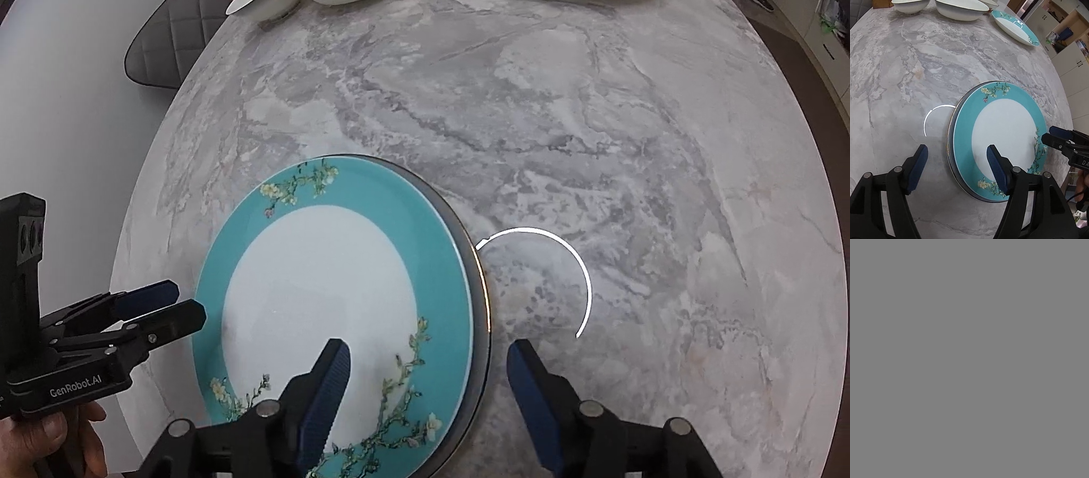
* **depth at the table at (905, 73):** 156 millimeters
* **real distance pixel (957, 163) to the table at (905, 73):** 159 millimeters
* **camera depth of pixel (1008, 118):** 181 millimeters
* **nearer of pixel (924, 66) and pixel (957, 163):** Pixel (957, 163)
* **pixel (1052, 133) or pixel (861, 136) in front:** Pixel (861, 136)
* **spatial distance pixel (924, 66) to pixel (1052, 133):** 268 millimeters
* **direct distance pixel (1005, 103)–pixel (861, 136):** 237 millimeters
